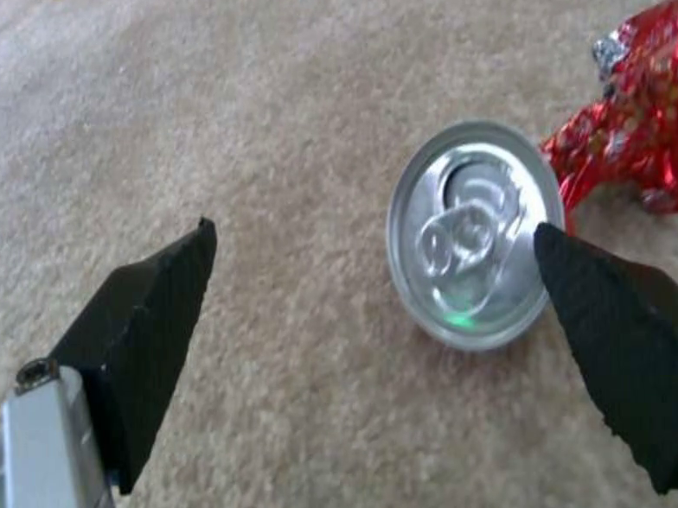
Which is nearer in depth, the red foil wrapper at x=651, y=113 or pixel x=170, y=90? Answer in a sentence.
Of the red foil wrapper at x=651, y=113 and pixel x=170, y=90, nearest the camera position is the red foil wrapper at x=651, y=113.
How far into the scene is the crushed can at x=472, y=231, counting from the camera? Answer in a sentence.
The estimated depth of the crushed can at x=472, y=231 from the camera is 140 mm.
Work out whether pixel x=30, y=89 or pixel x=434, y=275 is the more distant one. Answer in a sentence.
Given pixel x=30, y=89 and pixel x=434, y=275, the farther one from the lens is pixel x=30, y=89.
